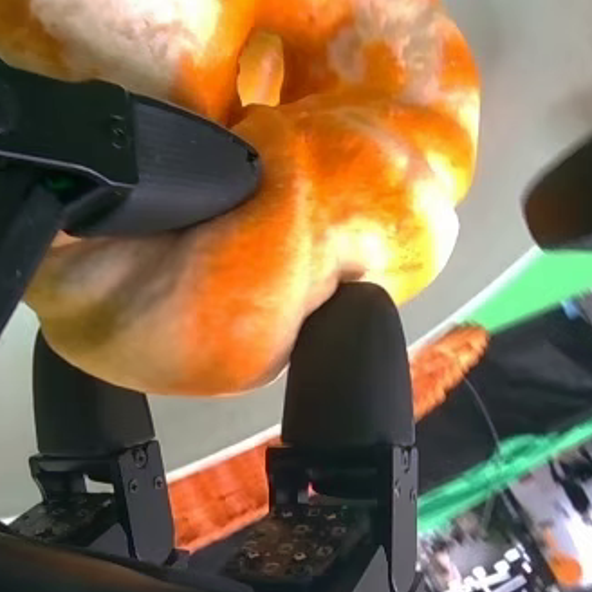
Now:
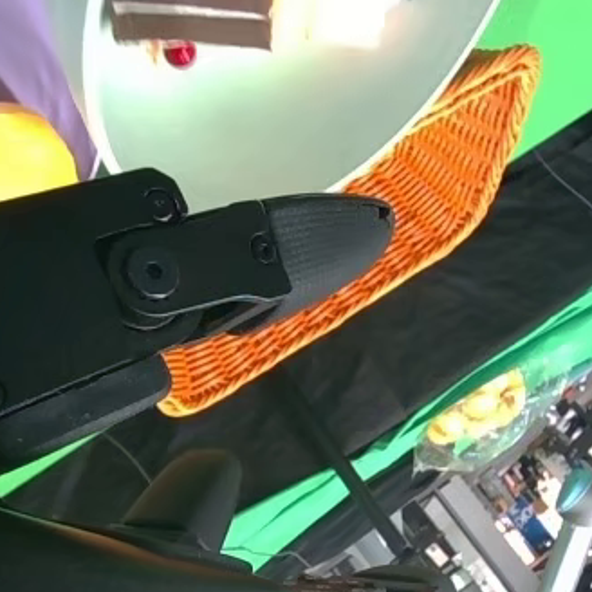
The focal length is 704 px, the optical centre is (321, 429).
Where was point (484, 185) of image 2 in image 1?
hidden
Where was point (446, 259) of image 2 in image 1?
hidden
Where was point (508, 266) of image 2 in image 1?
hidden
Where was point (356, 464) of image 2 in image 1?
out of view
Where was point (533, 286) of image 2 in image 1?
hidden
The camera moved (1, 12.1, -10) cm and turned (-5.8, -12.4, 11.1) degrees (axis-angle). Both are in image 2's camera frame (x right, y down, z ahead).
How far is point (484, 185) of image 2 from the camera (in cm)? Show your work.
Match in image 1: hidden, so can't triangulate
Estimated depth: about 50.0 cm
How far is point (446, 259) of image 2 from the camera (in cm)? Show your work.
Match in image 1: hidden, so can't triangulate
Estimated depth: about 105.6 cm
